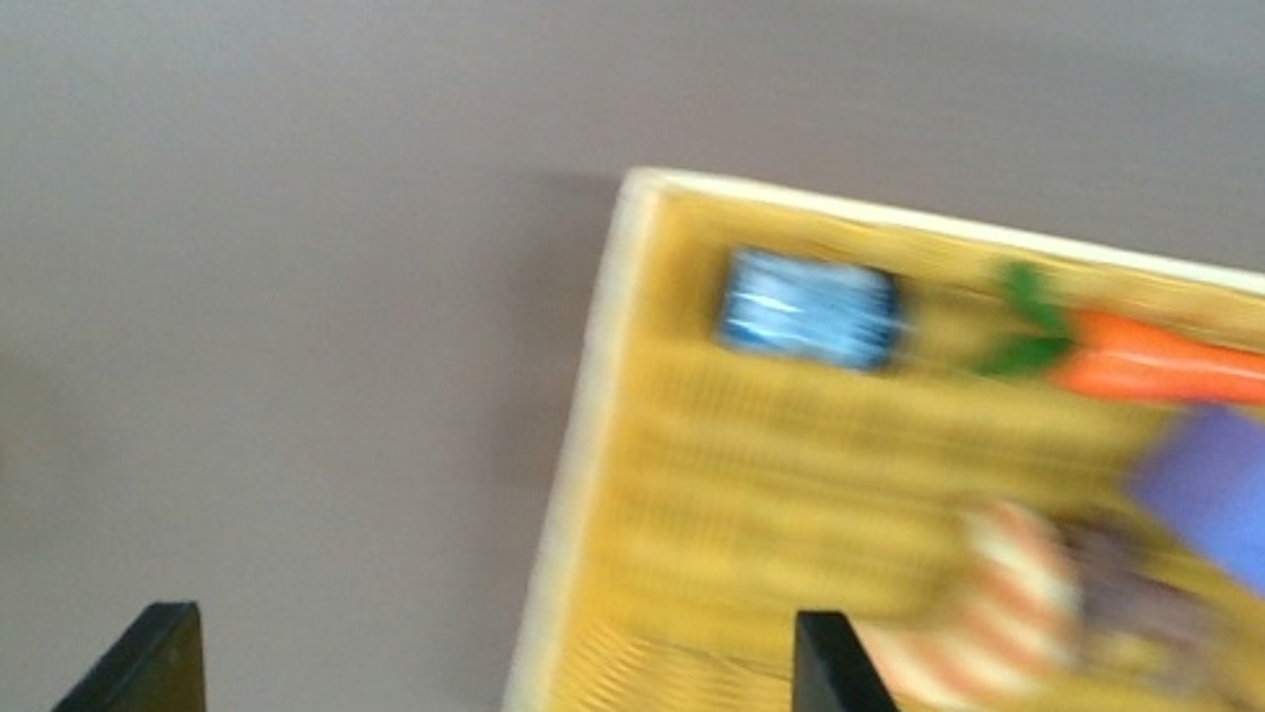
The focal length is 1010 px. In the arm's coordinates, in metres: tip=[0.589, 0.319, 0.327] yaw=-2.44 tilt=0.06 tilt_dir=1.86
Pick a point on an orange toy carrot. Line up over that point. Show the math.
Orange toy carrot: at (1107, 354)
Where the gripper would land: (562, 274)
Error right in the image ~ 0.247 m
Error up in the image ~ -0.032 m
Image right, in the arm's axes = (cos(yaw), sin(yaw)) = (cos(-2.44), sin(-2.44)) = (-0.764, -0.645)
Image up, in the arm's axes = (-sin(yaw), cos(yaw)) = (0.645, -0.764)
Move = error right * image right + error up * image up = 0.247 * (-0.764, -0.645) + (-0.032) * (0.645, -0.764) = (-0.209, -0.135) m
Target = tip + move = (0.589, 0.319) + (-0.209, -0.135) = (0.380, 0.184) m
Distance to move = sqrt((-0.209)**2 + (-0.135)**2) = 0.249 m
Lined up already (within 0.02 m)? 0.249 >= 0.02, so no
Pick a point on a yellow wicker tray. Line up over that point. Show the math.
Yellow wicker tray: at (738, 489)
Where the gripper would land: (562, 274)
Error right in the image ~ 0.087 m
Error up in the image ~ -0.110 m
Image right, in the arm's axes = (cos(yaw), sin(yaw)) = (cos(-2.44), sin(-2.44)) = (-0.764, -0.645)
Image up, in the arm's axes = (-sin(yaw), cos(yaw)) = (0.645, -0.764)
Move = error right * image right + error up * image up = 0.087 * (-0.764, -0.645) + (-0.110) * (0.645, -0.764) = (-0.137, 0.028) m
Target = tip + move = (0.589, 0.319) + (-0.137, 0.028) = (0.452, 0.347) m
Distance to move = sqrt((-0.137)**2 + 0.028**2) = 0.140 m
Lined up already (within 0.02 m)? 0.140 >= 0.02, so no
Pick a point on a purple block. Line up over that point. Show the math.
Purple block: at (1248, 497)
Where the gripper would land: (562, 274)
Error right in the image ~ 0.301 m
Error up in the image ~ -0.091 m
Image right, in the arm's axes = (cos(yaw), sin(yaw)) = (cos(-2.44), sin(-2.44)) = (-0.764, -0.645)
Image up, in the arm's axes = (-sin(yaw), cos(yaw)) = (0.645, -0.764)
Move = error right * image right + error up * image up = 0.301 * (-0.764, -0.645) + (-0.091) * (0.645, -0.764) = (-0.289, -0.125) m
Target = tip + move = (0.589, 0.319) + (-0.289, -0.125) = (0.300, 0.194) m
Distance to move = sqrt((-0.289)**2 + (-0.125)**2) = 0.315 m
Lined up already (within 0.02 m)? 0.315 >= 0.02, so no
